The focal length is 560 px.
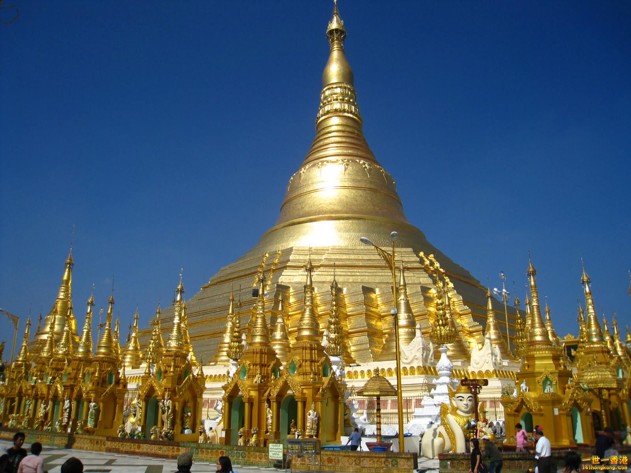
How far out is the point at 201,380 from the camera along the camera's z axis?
741 inches

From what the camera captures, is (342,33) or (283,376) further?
(342,33)

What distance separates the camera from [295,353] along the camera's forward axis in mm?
16906

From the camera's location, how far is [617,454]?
732 centimetres

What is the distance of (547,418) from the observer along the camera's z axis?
14.2 meters

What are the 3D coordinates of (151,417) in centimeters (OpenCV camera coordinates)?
(-543, 599, 1866)

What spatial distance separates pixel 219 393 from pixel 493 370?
11225 millimetres

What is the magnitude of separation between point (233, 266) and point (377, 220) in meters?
9.65

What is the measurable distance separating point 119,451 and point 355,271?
17.6 meters

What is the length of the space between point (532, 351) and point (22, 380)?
23344 mm

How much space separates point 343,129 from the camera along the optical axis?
41188mm

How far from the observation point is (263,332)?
18562 millimetres

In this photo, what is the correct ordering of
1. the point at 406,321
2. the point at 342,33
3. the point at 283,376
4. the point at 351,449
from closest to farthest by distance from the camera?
the point at 351,449 → the point at 283,376 → the point at 406,321 → the point at 342,33

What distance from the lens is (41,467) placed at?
6.15m

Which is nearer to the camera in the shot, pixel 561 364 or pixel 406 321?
pixel 561 364

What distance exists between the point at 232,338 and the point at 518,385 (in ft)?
45.9

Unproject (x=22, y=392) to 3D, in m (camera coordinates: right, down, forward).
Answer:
(-13.87, 7.39, 26.72)

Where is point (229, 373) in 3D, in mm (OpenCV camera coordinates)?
(-3473, 5548, 22844)

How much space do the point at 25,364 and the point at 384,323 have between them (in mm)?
18512

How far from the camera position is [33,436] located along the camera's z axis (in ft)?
66.2

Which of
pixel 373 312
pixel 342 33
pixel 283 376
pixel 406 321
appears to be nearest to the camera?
pixel 283 376

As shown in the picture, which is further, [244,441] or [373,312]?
[373,312]

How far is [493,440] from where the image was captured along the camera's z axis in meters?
12.7
